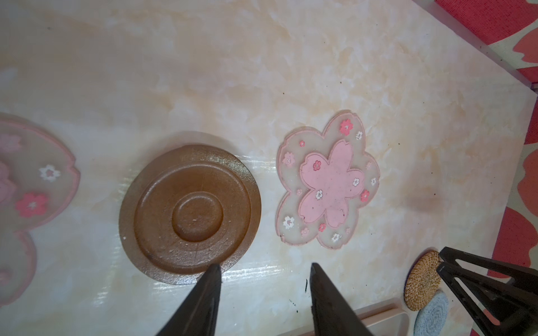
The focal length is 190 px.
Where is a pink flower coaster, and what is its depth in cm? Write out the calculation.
Pixel: (327, 170)
Endpoints: (326, 247), (329, 122)
Span in pixels = sqrt((329 - 326)^2 + (247 - 122)^2) = 125 px
Real span ≈ 14.1 cm
Depth = focal length * real span / span in pixels = 190 * 14.1 / 125 = 21.4 cm
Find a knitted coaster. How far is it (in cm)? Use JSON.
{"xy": [428, 323], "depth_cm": 37.0}
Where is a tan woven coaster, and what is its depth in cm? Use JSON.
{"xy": [423, 282], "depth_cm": 33.7}
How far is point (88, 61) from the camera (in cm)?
12.2
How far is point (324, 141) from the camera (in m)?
0.206
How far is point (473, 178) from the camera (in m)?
0.365
